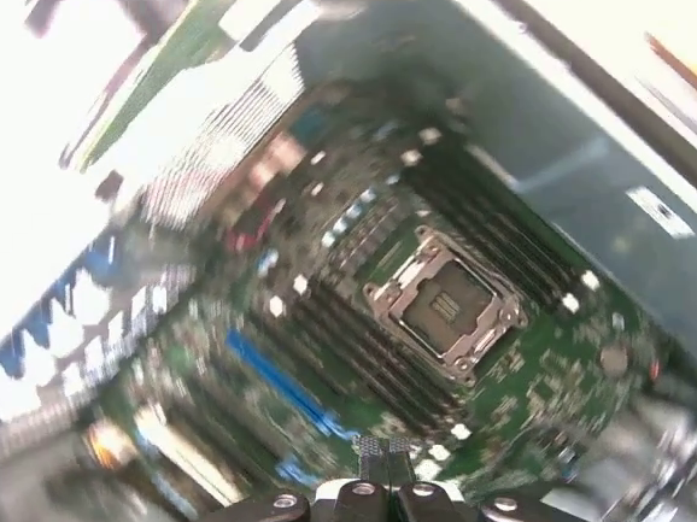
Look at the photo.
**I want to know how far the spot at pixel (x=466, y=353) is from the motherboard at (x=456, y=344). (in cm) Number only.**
1.0

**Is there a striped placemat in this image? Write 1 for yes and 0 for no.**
0

